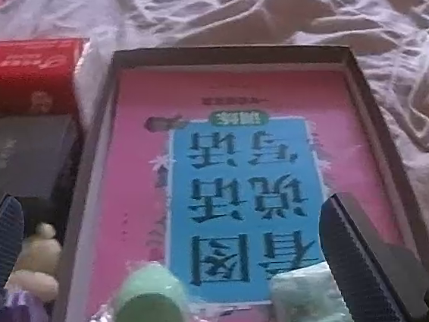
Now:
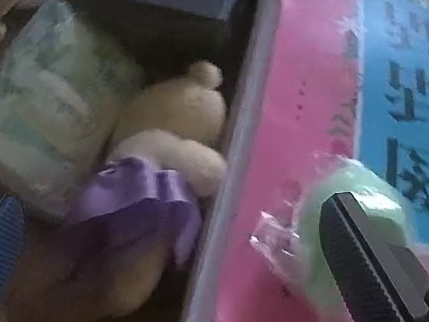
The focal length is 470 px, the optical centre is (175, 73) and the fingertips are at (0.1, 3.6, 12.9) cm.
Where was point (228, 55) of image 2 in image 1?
[57, 215]
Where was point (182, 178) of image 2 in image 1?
[30, 294]
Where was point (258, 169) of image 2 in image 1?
[97, 278]
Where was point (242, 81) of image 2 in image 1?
[71, 228]
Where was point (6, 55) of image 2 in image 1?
out of view
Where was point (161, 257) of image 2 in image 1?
out of view
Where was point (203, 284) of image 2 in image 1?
out of view
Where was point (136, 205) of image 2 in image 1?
[2, 311]
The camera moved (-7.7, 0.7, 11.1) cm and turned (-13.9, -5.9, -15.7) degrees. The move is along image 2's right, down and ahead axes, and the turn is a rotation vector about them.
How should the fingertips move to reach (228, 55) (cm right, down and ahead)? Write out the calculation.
Same point in image 1: (57, 215)
Lens distortion: too large to triangulate
Depth: about 18.6 cm
Right of the camera = (x - centre x) * depth / focal length = (228 - 175) * 18.6 / 470 = 2.1 cm
Down from the camera = (y - centre y) * depth / focal length = (55 - 73) * 18.6 / 470 = -0.7 cm
From the fingertips = (right, down, depth) - fingertips = (2.1, -0.7, 18.6) - (0.1, 3.6, 12.9) = (2.0, -4.3, 5.7) cm
Between the fingers? no
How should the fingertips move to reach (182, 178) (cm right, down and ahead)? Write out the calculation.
Same point in image 1: (30, 294)
Lens distortion: too large to triangulate
Depth: about 13.6 cm
Right of the camera = (x - centre x) * depth / focal length = (182 - 175) * 13.6 / 470 = 0.2 cm
Down from the camera = (y - centre y) * depth / focal length = (178 - 73) * 13.6 / 470 = 3.0 cm
From the fingertips = (right, down, depth) - fingertips = (0.2, 3.0, 13.6) - (0.1, 3.6, 12.9) = (0.1, -0.6, 0.7) cm
Between the fingers? maybe
